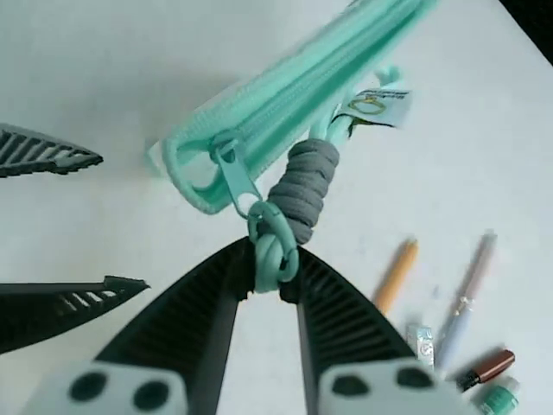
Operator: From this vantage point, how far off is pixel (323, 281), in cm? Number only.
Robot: 11.4
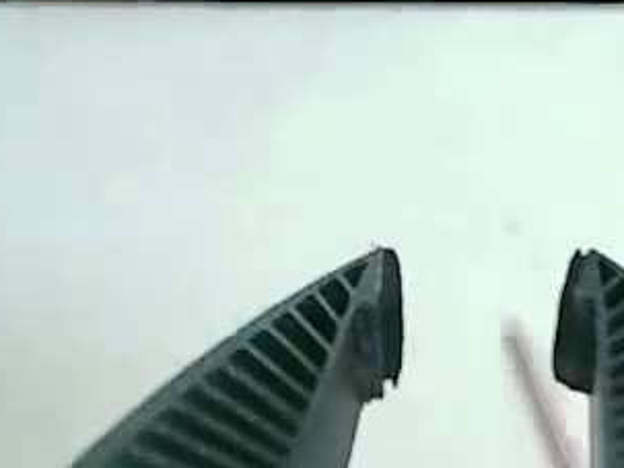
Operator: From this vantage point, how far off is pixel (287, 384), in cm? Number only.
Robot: 10.6
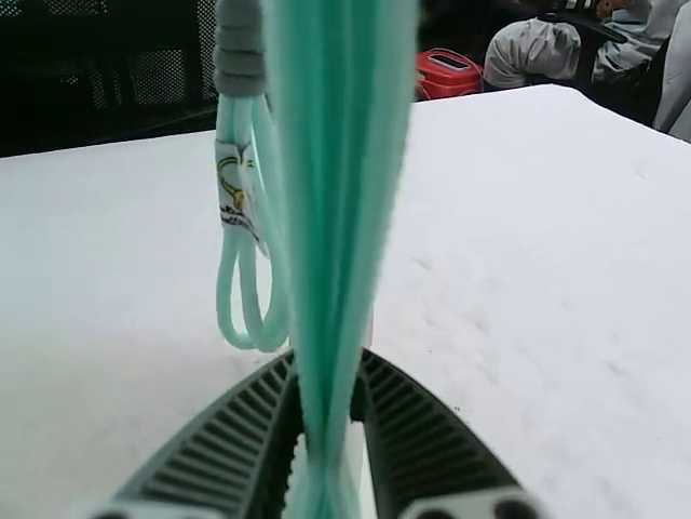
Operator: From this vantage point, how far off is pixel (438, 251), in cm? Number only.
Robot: 33.4
